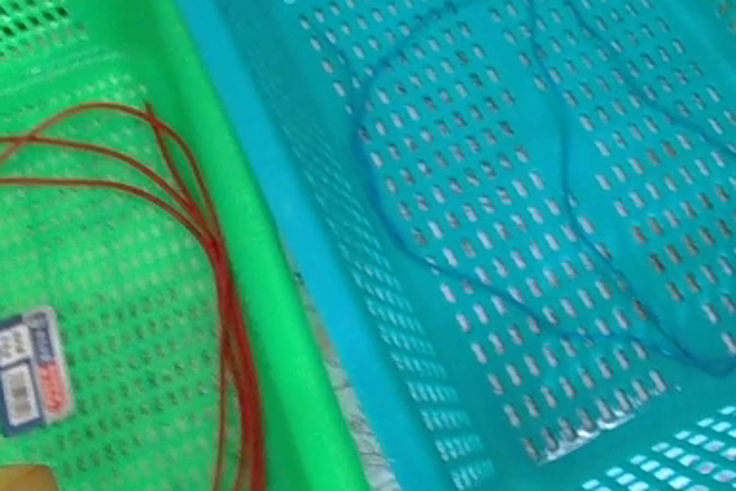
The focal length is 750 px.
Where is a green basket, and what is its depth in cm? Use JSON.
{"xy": [0, 0], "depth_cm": 36.3}
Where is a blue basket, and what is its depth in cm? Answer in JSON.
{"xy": [593, 56], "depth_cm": 37.7}
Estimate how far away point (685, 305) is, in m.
0.331
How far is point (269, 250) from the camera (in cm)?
25.2
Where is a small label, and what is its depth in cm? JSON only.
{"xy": [27, 365], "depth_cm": 34.3}
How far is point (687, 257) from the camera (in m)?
0.338
